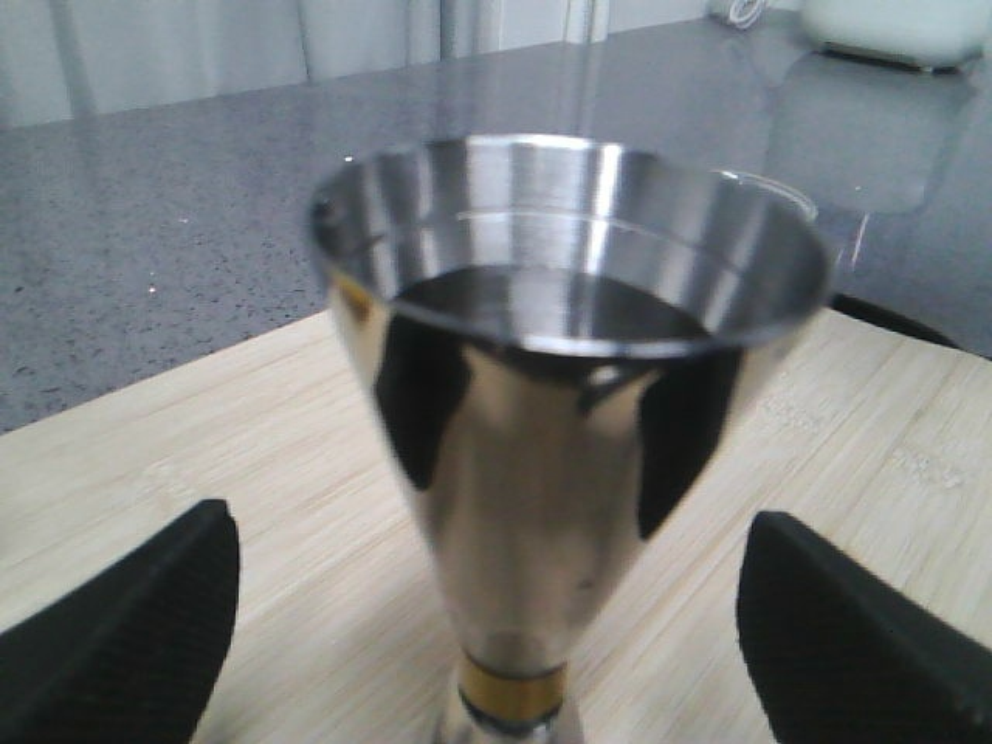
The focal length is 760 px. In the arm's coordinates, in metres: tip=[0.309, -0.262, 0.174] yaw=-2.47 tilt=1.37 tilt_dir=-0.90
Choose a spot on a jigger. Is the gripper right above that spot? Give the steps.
Jigger: pixel (563, 310)
Spot straight below the gripper: (494, 557)
Offset right in the picture ≈ 0.006 m
Offset up in the picture ≈ 0.008 m
Picture right, in the arm's axes = (cos(yaw), sin(yaw)) = (cos(-2.47), sin(-2.47)) = (-0.783, -0.622)
Picture up, in the arm's axes = (-sin(yaw), cos(yaw)) = (0.622, -0.783)
Move = offset right * picture right + offset up * picture up = 0.006 * (-0.783, -0.622) + 0.008 * (0.622, -0.783) = (0.000, -0.010) m
New position = tip + move = (0.309, -0.262) + (0.000, -0.010) = (0.309, -0.272) m
Length of the move = sqrt(0.000^2 + (-0.010)^2) = 0.010 m
Lined up (within 0.02 m)? 0.010 < 0.02, so yes
